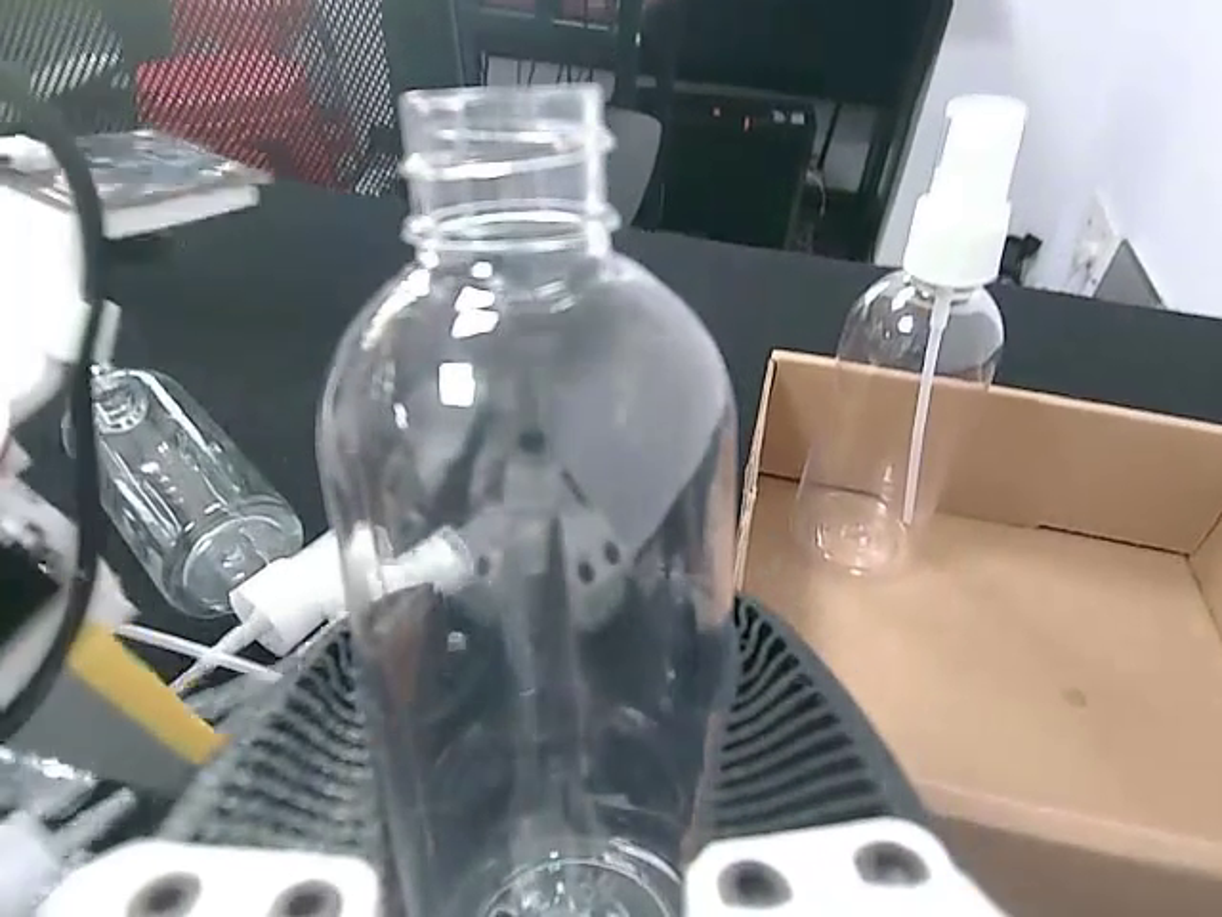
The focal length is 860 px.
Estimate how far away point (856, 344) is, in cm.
27.8
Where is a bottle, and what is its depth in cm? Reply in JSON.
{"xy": [923, 335], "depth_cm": 26.1}
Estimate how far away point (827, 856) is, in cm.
10.0
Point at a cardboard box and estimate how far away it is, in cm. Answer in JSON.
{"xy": [1033, 667], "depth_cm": 28.6}
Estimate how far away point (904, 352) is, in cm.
26.6
